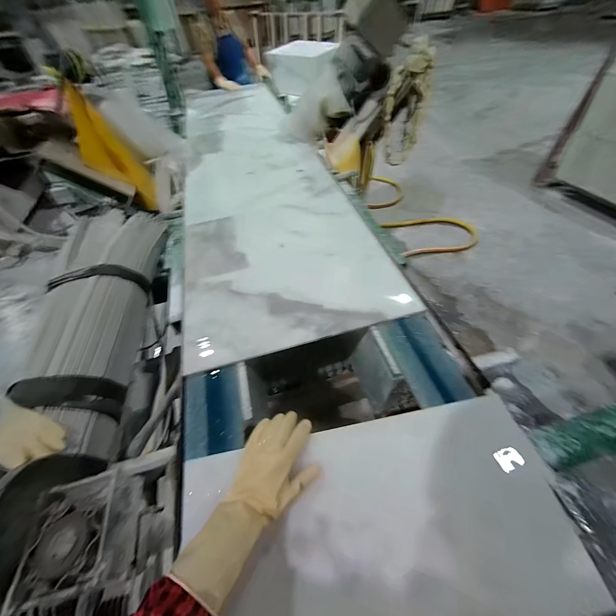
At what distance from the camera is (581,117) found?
1.836m

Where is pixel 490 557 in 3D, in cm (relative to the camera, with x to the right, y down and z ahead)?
(28.1, 38.4, 42.3)

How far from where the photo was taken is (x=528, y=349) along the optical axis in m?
1.428

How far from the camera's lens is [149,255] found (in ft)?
3.292

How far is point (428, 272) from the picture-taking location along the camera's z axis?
1.835 meters

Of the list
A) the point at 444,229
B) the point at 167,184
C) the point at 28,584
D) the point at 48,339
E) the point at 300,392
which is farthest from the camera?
the point at 444,229

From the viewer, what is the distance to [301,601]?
1.313 ft

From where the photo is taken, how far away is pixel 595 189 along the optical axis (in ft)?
6.272

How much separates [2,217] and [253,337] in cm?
240.8

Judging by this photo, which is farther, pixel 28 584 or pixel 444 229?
pixel 444 229

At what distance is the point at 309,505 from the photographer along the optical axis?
1.507 ft

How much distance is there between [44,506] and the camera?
433mm

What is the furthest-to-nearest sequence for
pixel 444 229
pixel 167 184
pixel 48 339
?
pixel 444 229 > pixel 167 184 > pixel 48 339

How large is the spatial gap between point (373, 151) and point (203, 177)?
2.544 feet

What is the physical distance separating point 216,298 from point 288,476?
0.487 m

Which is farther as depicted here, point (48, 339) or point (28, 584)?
point (48, 339)

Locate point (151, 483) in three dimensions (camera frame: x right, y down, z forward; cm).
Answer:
(-31.7, 35.4, 55.5)

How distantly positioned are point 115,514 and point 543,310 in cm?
208.7

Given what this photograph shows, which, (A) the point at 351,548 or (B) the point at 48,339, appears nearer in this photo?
(A) the point at 351,548

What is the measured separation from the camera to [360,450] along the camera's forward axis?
1.637 ft

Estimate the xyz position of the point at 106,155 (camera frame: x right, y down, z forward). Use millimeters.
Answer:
(-785, -596, 1070)

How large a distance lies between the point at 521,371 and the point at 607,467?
43.5cm

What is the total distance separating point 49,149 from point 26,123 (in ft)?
3.885
